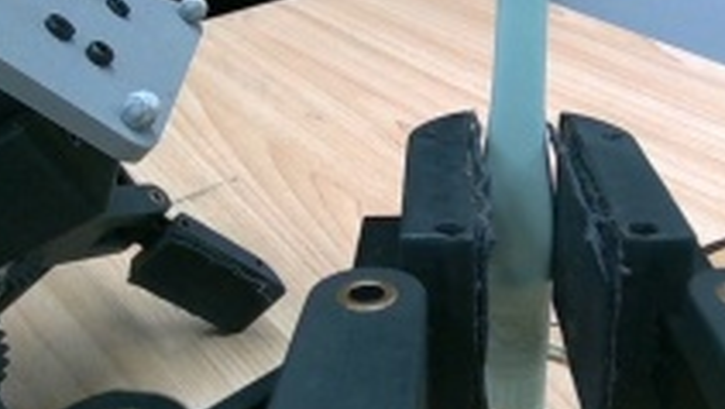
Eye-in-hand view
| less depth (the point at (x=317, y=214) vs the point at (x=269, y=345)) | The point at (x=269, y=345). |
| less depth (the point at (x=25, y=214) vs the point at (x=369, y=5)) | The point at (x=25, y=214). |
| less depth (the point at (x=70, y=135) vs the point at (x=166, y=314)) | The point at (x=70, y=135). |
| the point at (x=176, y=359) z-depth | 9 in. |
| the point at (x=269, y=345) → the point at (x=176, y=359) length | 1 in. |
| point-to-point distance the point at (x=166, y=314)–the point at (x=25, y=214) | 5 in. |
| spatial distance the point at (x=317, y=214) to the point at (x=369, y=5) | 9 in. |
